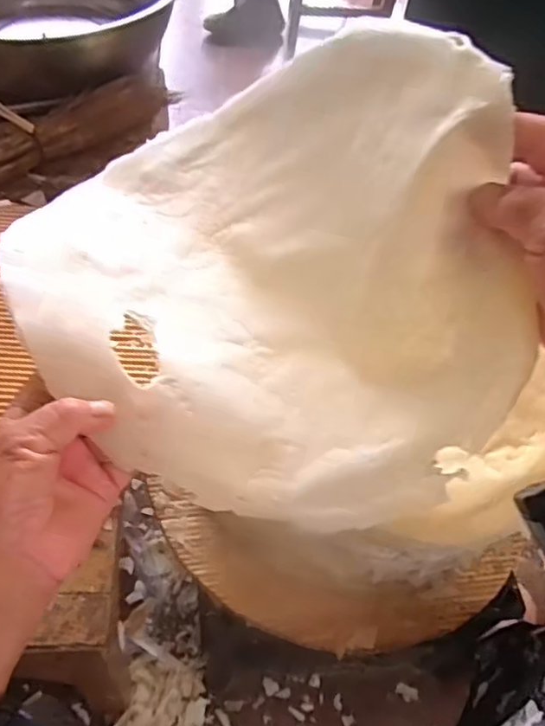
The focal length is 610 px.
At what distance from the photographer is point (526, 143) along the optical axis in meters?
0.345

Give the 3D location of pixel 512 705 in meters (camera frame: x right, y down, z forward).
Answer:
(0.180, 0.258, 0.458)

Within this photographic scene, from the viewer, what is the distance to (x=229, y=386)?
37.1cm

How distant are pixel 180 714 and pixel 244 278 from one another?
0.628 metres

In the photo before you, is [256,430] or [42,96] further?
[42,96]

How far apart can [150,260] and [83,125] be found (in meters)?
0.404

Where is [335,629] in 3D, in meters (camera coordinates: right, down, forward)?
(0.062, 0.263, 0.593)

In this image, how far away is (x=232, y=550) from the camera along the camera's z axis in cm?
63.9

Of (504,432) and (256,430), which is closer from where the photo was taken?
(256,430)

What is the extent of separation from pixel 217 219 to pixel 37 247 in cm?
13.9

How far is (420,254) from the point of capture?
1.195 ft

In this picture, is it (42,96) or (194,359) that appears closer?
(194,359)

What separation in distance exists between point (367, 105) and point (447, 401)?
201 mm

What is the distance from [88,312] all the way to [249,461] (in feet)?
0.431

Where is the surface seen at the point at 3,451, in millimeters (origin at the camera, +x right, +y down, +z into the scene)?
(-135, 44, 295)

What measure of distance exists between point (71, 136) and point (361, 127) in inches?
17.73

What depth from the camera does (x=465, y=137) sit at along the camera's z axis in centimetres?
35.0

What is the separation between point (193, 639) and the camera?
2.712ft

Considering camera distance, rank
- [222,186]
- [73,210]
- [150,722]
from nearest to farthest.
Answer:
1. [73,210]
2. [222,186]
3. [150,722]

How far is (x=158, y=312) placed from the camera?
39.4cm

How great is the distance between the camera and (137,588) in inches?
33.88

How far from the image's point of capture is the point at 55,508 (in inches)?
12.26

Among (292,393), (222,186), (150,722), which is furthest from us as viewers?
(150,722)
